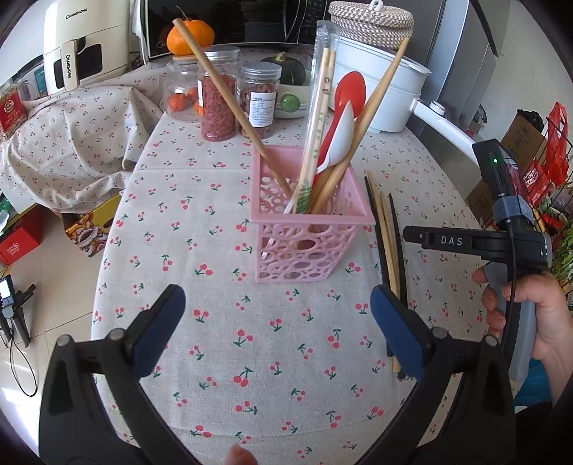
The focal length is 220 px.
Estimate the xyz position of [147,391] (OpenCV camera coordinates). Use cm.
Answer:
(-11.0, 14.2, 12.1)

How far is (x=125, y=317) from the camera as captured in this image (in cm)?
15.8

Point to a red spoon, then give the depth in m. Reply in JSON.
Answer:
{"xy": [349, 93], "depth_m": 0.135}

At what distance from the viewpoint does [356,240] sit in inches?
9.48

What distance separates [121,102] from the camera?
0.324 meters

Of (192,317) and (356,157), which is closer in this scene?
(192,317)

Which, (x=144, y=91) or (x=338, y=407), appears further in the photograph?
(x=144, y=91)

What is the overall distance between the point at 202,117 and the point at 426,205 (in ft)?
1.240

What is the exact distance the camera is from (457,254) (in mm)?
243

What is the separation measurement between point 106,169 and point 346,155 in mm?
555

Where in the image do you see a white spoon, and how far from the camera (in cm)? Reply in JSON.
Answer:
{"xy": [340, 138], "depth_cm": 13.1}

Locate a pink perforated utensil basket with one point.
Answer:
(308,229)

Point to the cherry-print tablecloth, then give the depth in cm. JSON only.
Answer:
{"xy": [222, 358], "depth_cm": 15.4}

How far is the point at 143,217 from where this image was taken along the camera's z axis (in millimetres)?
223

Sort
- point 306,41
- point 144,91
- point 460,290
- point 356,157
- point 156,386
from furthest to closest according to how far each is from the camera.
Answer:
point 306,41, point 144,91, point 356,157, point 460,290, point 156,386

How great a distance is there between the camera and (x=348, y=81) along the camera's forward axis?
133mm

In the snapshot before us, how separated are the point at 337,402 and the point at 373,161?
1.156 ft

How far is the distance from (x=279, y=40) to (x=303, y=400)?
0.670m

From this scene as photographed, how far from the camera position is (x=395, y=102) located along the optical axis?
33.3cm

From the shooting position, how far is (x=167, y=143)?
307 millimetres

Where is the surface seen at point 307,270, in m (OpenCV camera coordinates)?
(0.027, 0.039, 0.187)
